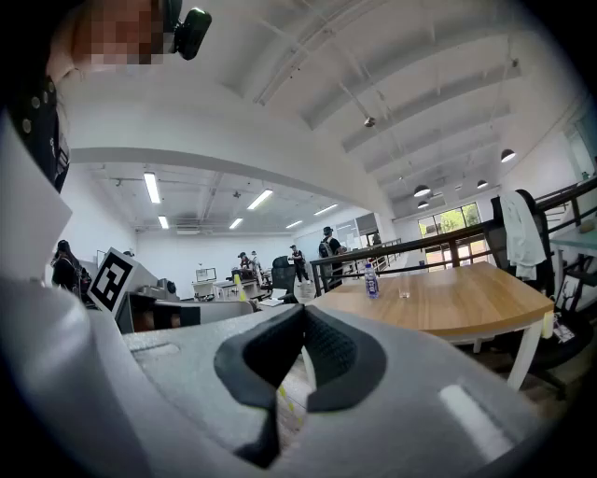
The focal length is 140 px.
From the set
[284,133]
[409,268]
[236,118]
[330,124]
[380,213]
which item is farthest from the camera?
[380,213]

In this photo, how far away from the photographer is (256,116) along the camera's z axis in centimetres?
181.1

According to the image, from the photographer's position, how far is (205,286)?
5.397 metres

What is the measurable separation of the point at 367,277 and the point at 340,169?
10.463 ft

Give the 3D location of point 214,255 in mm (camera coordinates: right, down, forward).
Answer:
(-4101, 903, 6134)

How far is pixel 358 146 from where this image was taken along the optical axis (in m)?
3.596

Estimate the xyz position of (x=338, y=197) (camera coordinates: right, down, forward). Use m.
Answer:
(0.895, -0.908, 3.152)

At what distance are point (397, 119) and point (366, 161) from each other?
81.51 inches

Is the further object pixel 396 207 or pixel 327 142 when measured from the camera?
pixel 396 207

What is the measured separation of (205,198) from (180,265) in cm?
336.0

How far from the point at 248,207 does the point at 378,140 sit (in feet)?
15.440

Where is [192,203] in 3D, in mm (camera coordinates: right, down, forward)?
(-4132, -1293, 4614)

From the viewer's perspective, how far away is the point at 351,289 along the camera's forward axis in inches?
44.36

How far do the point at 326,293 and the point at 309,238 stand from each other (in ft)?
19.403

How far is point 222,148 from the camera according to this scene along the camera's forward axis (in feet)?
4.536

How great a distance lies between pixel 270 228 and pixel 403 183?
724.1 centimetres

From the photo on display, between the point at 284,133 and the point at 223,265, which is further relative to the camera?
the point at 223,265

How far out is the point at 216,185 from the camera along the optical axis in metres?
3.886

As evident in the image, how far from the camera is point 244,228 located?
7208 mm

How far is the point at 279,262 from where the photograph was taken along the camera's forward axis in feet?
7.759

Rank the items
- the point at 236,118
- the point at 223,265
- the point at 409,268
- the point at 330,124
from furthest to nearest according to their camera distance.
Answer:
the point at 223,265 > the point at 330,124 > the point at 236,118 > the point at 409,268

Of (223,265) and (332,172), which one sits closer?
(332,172)

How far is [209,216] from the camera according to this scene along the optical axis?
6.166 metres
